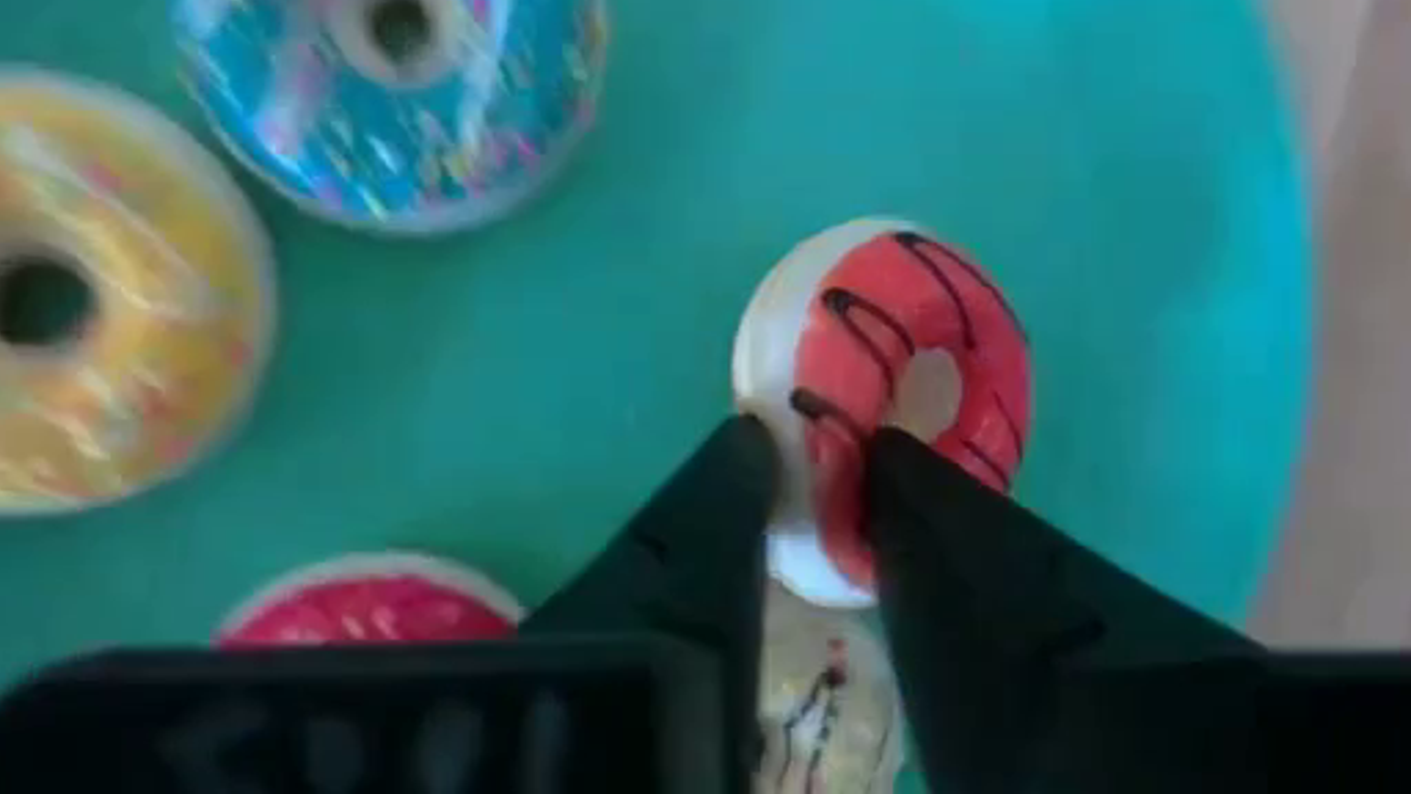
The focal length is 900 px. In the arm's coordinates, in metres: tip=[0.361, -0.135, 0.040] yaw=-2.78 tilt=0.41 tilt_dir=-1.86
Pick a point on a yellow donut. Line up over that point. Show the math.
Yellow donut: pixel (26, 296)
Spot straight below the gripper: (828, 461)
Error right in the picture ≈ -0.098 m
Error up in the picture ≈ 0.021 m
Picture right, in the arm's axes = (cos(yaw), sin(yaw)) = (cos(-2.78), sin(-2.78)) = (-0.935, -0.354)
Picture up, in the arm's axes = (-sin(yaw), cos(yaw)) = (0.354, -0.935)
Move = error right * picture right + error up * picture up = -0.098 * (-0.935, -0.354) + 0.021 * (0.354, -0.935) = (0.099, 0.015) m
New position = tip + move = (0.361, -0.135) + (0.099, 0.015) = (0.460, -0.120) m
Distance to move = sqrt(0.099^2 + 0.015^2) = 0.100 m
Already lined up (within 0.02 m)? 0.100 >= 0.02, so no
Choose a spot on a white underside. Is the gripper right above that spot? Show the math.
White underside: pixel (775, 343)
Spot straight below the gripper: (828, 461)
Error right in the picture ≈ -0.006 m
Error up in the picture ≈ 0.015 m
Picture right, in the arm's axes = (cos(yaw), sin(yaw)) = (cos(-2.78), sin(-2.78)) = (-0.935, -0.354)
Picture up, in the arm's axes = (-sin(yaw), cos(yaw)) = (0.354, -0.935)
Move = error right * picture right + error up * picture up = -0.006 * (-0.935, -0.354) + 0.015 * (0.354, -0.935) = (0.011, -0.012) m
New position = tip + move = (0.361, -0.135) + (0.011, -0.012) = (0.372, -0.147) m
Distance to move = sqrt(0.011^2 + (-0.012)^2) = 0.016 m
Lined up (within 0.02 m)? 0.016 < 0.02, so yes
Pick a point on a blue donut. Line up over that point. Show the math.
Blue donut: pixel (389, 15)
Spot straight below the gripper: (828, 461)
Error right in the picture ≈ -0.053 m
Error up in the picture ≈ 0.060 m
Picture right, in the arm's axes = (cos(yaw), sin(yaw)) = (cos(-2.78), sin(-2.78)) = (-0.935, -0.354)
Picture up, in the arm's axes = (-sin(yaw), cos(yaw)) = (0.354, -0.935)
Move = error right * picture right + error up * picture up = -0.053 * (-0.935, -0.354) + 0.060 * (0.354, -0.935) = (0.071, -0.037) m
New position = tip + move = (0.361, -0.135) + (0.071, -0.037) = (0.432, -0.172) m
Distance to move = sqrt(0.071^2 + (-0.037)^2) = 0.080 m
Already lined up (within 0.02 m)? 0.080 >= 0.02, so no
